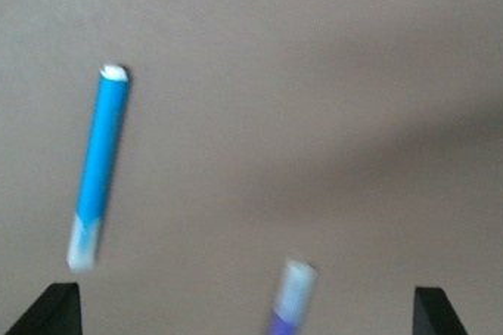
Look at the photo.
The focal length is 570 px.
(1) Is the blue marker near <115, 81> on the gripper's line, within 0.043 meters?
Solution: No.
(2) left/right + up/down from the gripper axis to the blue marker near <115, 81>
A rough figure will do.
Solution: 9 centimeters to the left and 4 centimeters up.
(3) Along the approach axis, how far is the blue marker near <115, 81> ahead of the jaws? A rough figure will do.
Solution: 19 centimeters.
